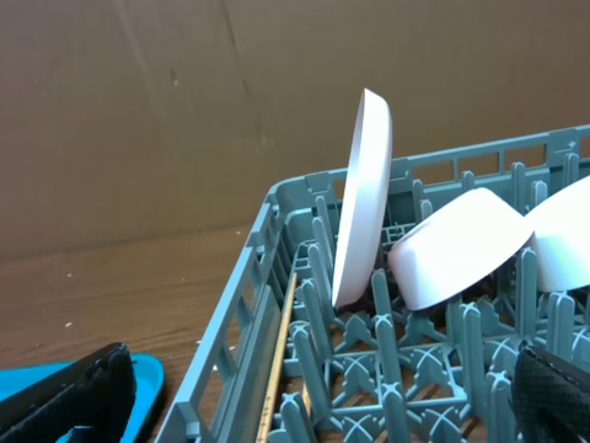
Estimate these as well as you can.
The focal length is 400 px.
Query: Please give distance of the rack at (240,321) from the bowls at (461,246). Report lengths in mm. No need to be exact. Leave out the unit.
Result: 172
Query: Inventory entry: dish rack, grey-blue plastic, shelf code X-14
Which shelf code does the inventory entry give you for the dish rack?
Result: The shelf code is X-14.
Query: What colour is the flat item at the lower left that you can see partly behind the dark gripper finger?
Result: It is bright blue.
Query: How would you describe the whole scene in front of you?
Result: A plastic dish rack with rows of upright prongs stands on a brown wooden surface, with white dishes propped in it and a slim wooden stick lying along its left side. A bright blue item sits to the left of the rack, and a plain brown surface fills the background. Two dark gripper fingers reach in from the bottom corners.
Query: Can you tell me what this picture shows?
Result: It shows a grey-blue plastic dish rack holding white dishes and a thin wooden stick, with dark gripper fingers at the lower edges.
